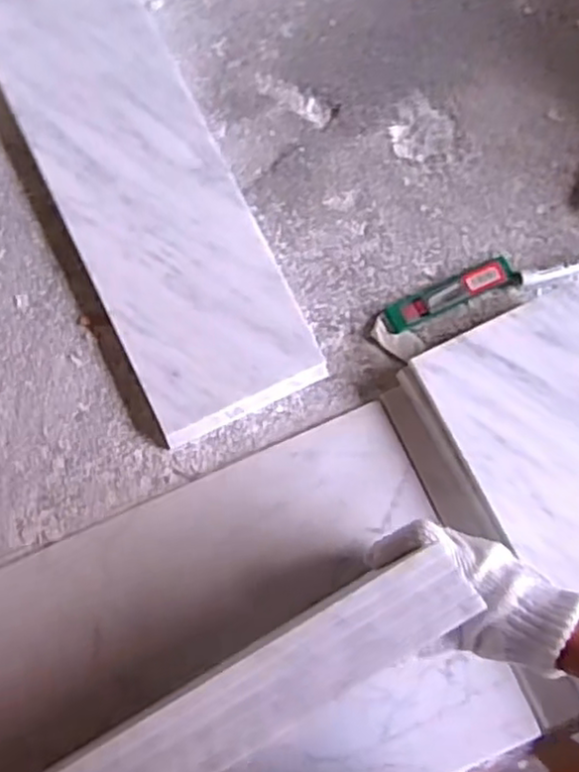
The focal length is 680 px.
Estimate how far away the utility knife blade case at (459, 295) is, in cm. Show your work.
Edge pixels: (383, 325), (515, 270)
Actual span ≈ 12.6 cm
Span in the image = √((515 - 383)² + (325 - 270)²) = 143 px
Depth = focal length · actual span / span in the image = 680 · 12.6 / 143 = 59.9 cm
